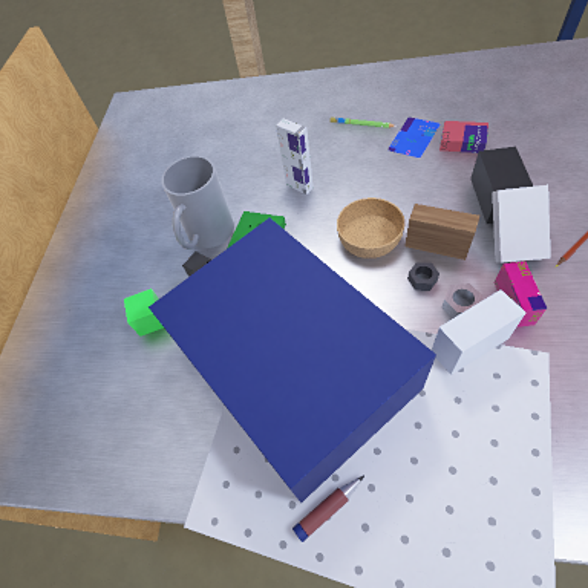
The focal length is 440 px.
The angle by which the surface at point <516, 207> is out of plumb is 51°.
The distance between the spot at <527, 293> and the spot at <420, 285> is 11.5 centimetres.
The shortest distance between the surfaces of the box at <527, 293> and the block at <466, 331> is 1.4 centimetres.
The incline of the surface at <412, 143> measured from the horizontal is 0°.
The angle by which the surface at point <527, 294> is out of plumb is 89°.
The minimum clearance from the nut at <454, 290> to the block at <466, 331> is 0.6 centimetres.
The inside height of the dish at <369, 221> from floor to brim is 2.8 centimetres.
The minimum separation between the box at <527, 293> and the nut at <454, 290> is 2.6 centimetres.
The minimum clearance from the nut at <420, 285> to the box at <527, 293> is 6.6 centimetres.
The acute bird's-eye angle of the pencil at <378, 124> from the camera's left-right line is 20°.
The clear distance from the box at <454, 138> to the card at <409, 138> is 0.9 centimetres.
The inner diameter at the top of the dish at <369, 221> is 8.6 centimetres.
